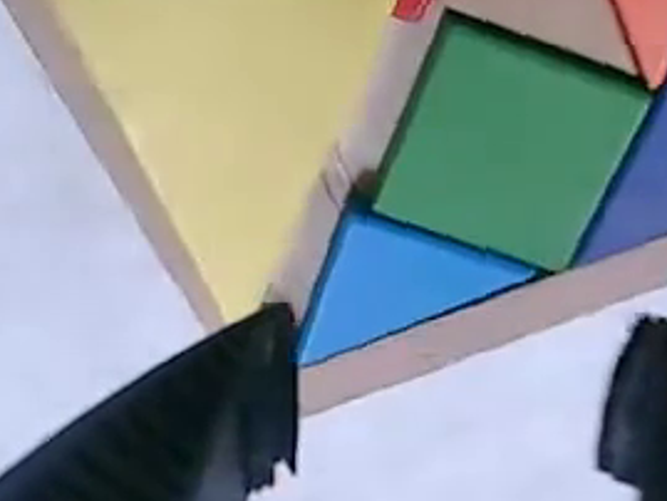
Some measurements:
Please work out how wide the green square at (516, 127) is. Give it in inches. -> 1.4 in
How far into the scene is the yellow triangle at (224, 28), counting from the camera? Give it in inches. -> 6.6 in
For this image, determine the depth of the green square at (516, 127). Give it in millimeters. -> 176 mm
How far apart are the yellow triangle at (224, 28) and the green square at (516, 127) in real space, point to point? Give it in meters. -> 0.048 m
